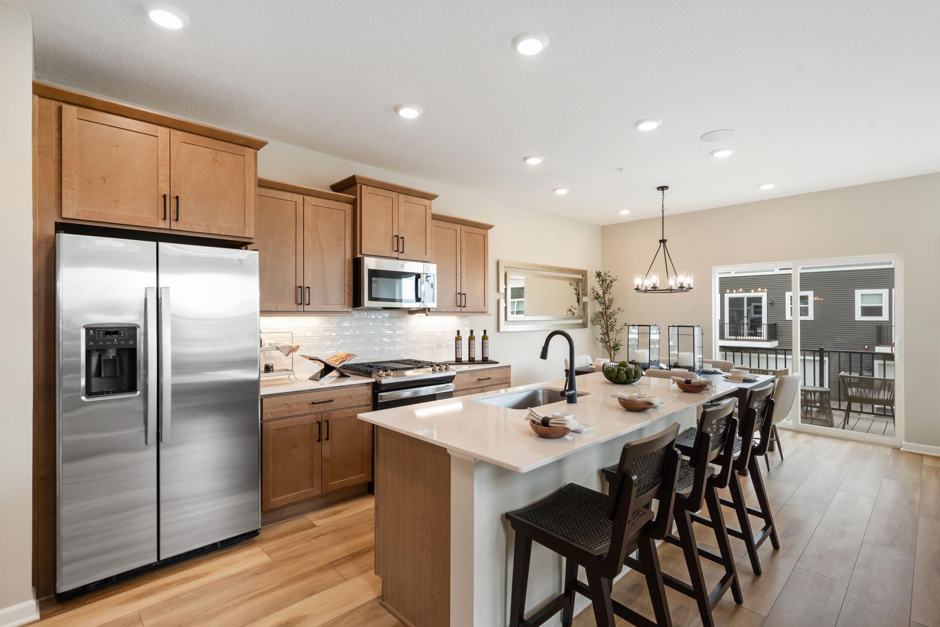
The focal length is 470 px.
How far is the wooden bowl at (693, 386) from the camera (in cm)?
289.8
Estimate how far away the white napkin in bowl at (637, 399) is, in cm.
243.9
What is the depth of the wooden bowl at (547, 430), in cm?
185.8
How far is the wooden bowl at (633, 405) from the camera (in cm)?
236.9
